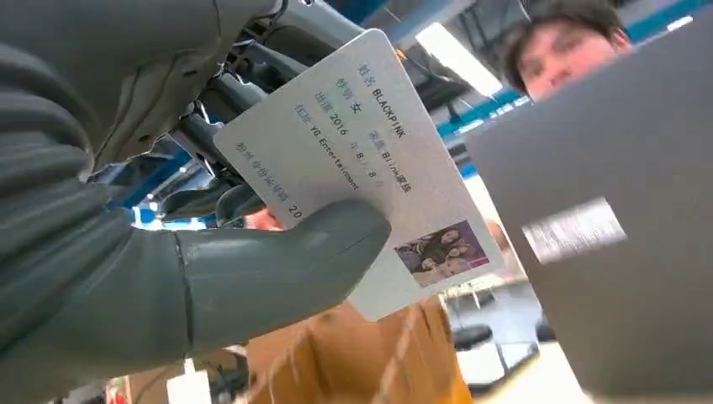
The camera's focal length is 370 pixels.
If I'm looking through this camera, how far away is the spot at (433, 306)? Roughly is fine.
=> 21 centimetres.
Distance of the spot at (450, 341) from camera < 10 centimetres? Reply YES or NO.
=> NO.
